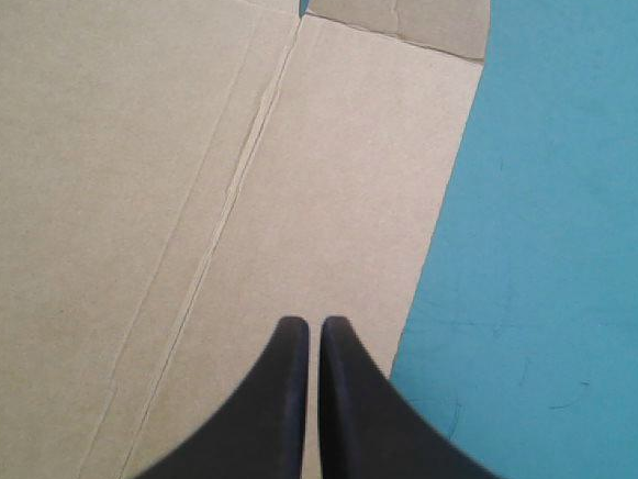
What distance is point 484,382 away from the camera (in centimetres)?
24.8

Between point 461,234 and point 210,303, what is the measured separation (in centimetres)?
12.3

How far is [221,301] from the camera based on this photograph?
254 millimetres

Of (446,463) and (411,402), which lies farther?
(411,402)

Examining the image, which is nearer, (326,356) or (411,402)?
(326,356)

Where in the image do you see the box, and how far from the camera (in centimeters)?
(396, 195), 26.4 centimeters

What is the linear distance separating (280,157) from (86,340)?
0.409ft

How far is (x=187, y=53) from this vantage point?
0.281 m

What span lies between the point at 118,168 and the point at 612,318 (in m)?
0.244

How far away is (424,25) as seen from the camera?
0.284m

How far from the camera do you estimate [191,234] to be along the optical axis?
10.26 inches

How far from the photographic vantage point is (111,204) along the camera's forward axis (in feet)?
0.868

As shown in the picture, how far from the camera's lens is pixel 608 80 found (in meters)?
0.276

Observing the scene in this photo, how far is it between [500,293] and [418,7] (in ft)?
0.509

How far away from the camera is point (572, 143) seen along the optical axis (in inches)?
10.61

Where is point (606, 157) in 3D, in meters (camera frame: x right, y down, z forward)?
(0.140, -0.040, 0.268)

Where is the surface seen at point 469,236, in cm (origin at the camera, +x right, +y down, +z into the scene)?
(7.2, -0.1, 26.1)
